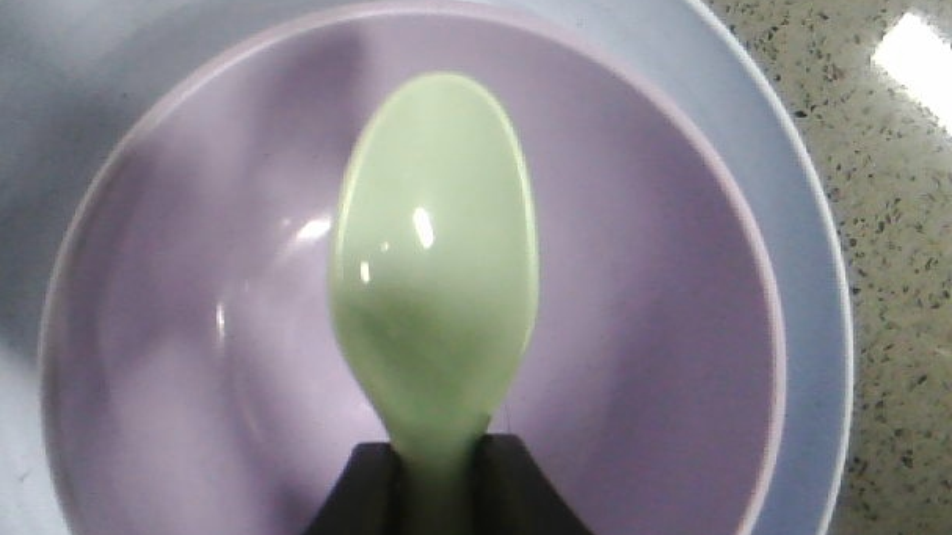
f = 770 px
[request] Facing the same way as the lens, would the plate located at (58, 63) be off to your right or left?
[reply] Left
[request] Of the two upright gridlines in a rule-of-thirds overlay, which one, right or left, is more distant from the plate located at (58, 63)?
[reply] Right
